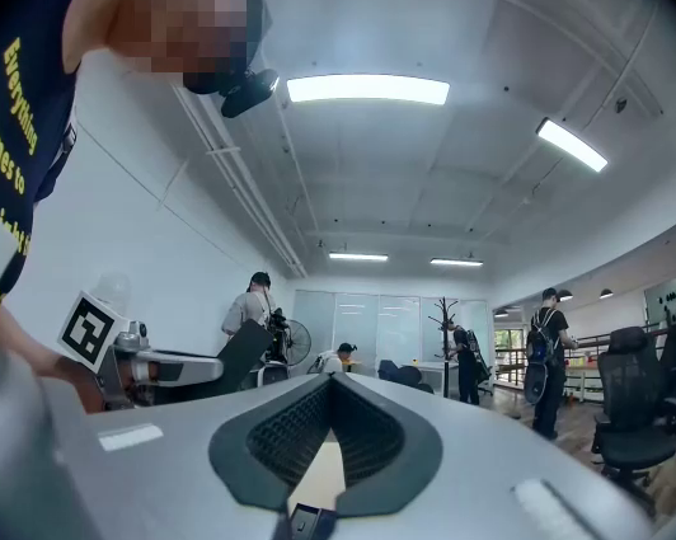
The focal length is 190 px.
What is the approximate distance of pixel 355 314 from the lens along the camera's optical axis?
4.541 m

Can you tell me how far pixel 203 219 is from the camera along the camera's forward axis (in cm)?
205.0

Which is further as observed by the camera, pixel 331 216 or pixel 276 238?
pixel 331 216

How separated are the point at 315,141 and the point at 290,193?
3.923 feet

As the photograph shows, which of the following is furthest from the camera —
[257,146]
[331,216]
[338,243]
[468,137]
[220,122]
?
[338,243]

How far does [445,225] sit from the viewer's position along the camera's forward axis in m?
3.929

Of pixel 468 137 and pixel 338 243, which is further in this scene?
pixel 338 243

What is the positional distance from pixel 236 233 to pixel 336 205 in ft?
6.326

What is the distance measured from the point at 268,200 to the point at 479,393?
590.3 centimetres

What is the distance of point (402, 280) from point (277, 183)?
3642 millimetres

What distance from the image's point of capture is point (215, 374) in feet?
0.603

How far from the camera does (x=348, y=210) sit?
383.2 centimetres

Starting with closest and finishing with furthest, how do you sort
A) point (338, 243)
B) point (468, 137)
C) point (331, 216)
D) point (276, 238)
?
1. point (468, 137)
2. point (276, 238)
3. point (331, 216)
4. point (338, 243)

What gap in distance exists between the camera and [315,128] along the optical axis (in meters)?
2.264

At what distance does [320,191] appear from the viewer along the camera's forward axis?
338.8 centimetres

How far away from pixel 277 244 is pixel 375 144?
2261 millimetres

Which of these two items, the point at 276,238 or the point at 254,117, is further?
the point at 276,238

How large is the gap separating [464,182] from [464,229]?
149.2cm

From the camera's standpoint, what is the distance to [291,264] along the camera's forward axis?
163.17 inches

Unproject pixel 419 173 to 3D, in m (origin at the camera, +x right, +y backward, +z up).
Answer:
(1.307, -2.780, 1.556)

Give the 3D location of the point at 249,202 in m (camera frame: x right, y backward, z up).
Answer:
(-1.134, -2.287, 0.877)

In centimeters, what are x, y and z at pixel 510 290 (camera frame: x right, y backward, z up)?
(417.6, -372.2, -44.6)

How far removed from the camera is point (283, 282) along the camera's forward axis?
4.749 m
